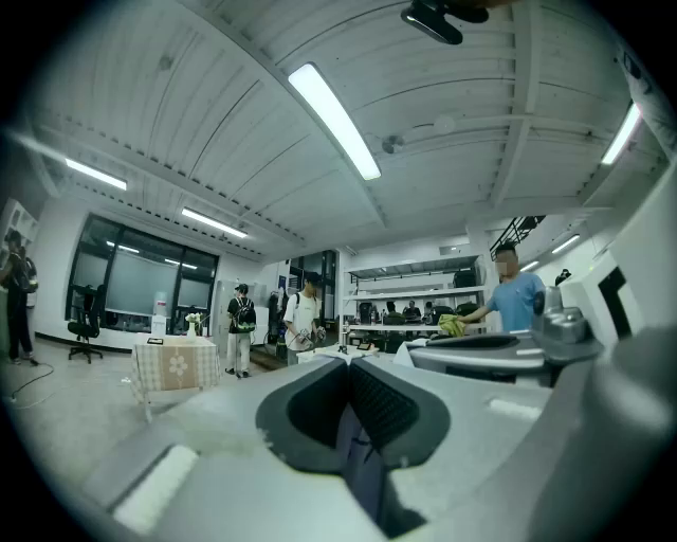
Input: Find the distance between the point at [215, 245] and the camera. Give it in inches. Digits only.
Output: 137.0
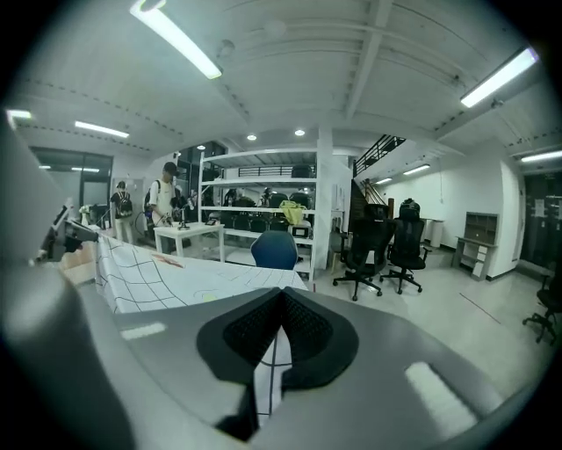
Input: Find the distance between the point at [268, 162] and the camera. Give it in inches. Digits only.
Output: 85.0
